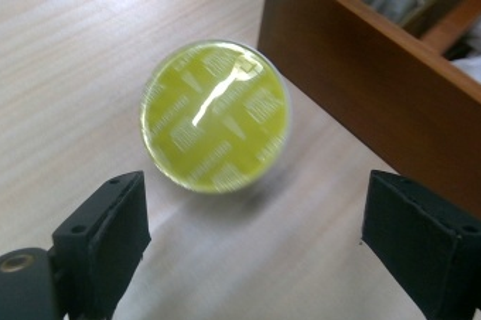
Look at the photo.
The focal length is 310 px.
**Question:** Give me the depth of the yellow Dolce Gusto capsule.
**Answer:** 109 millimetres

**Question:** Is the breadth of the yellow Dolce Gusto capsule smaller than 30 millimetres? (yes/no)
**Answer:** No

